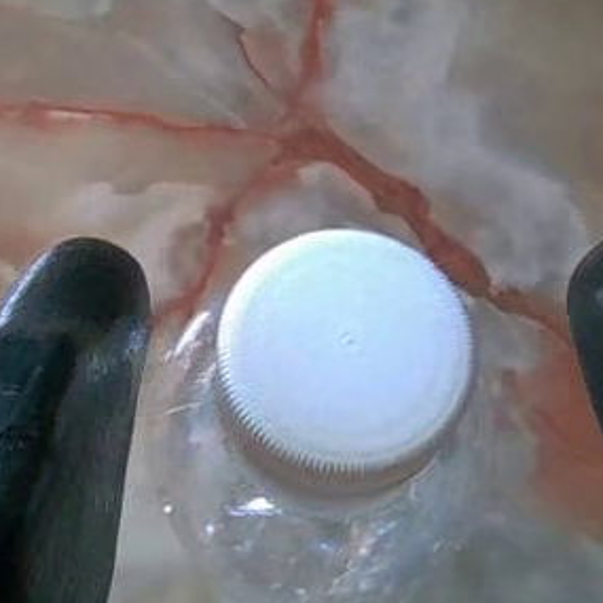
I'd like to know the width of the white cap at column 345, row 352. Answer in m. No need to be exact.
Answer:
0.03 m
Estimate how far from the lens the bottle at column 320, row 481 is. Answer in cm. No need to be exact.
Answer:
9 cm
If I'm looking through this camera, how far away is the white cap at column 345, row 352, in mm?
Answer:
94 mm
